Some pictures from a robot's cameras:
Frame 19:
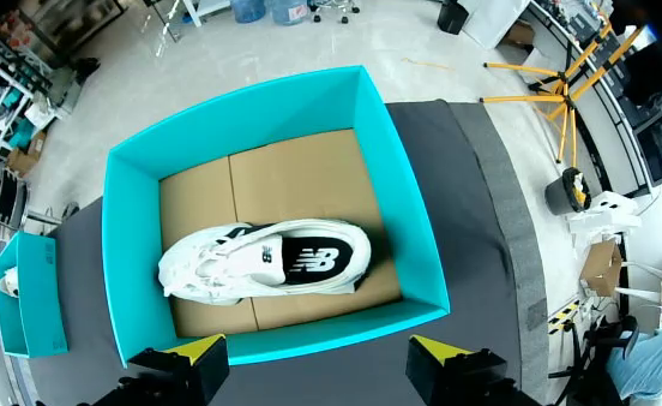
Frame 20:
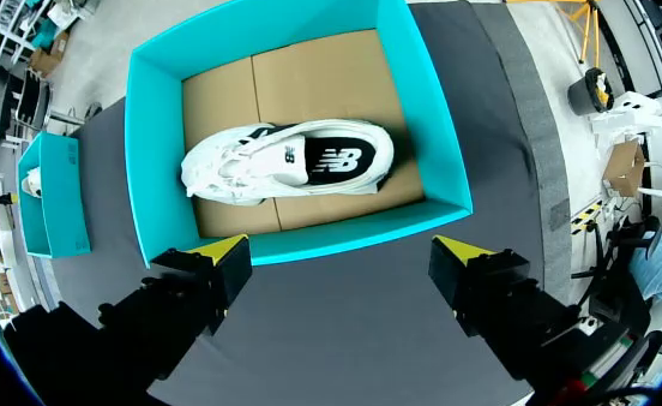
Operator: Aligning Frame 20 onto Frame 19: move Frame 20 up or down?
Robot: down
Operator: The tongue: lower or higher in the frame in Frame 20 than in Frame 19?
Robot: higher
